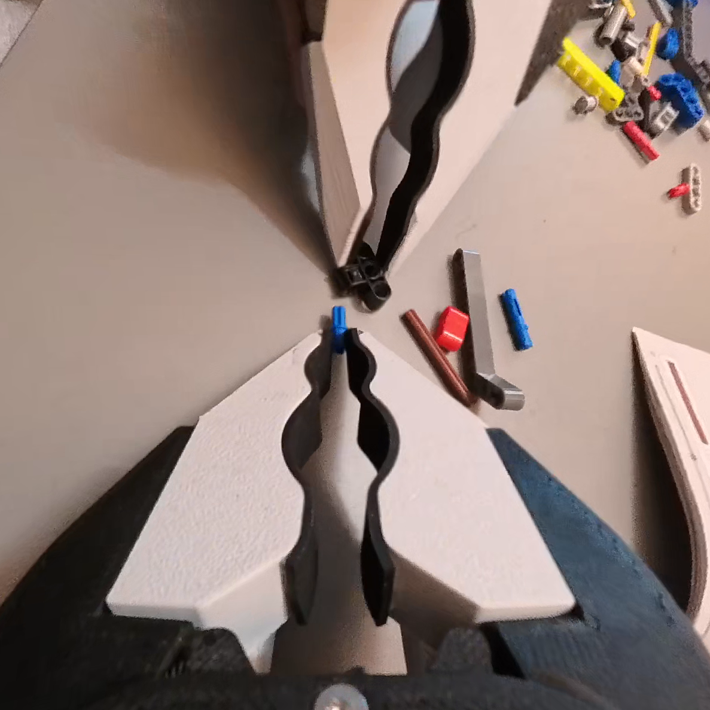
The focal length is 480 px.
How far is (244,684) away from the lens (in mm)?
50

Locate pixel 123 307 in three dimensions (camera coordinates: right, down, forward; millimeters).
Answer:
(-68, -13, 138)

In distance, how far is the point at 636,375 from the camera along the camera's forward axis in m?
0.207

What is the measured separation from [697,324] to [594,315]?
0.064m

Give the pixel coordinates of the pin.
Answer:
[338,327]

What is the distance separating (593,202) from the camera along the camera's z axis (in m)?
0.234

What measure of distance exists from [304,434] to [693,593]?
0.494ft

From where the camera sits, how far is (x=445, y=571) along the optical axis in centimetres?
6.7

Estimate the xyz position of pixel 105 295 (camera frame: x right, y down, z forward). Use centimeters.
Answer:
(-7.2, -1.7, 13.7)

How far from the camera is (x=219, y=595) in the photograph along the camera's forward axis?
62 millimetres

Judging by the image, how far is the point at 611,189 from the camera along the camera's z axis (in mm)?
241

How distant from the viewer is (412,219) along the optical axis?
0.155 m

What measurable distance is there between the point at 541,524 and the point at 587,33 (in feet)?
0.989

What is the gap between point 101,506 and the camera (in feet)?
0.245

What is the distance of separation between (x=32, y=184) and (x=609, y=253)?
226 millimetres
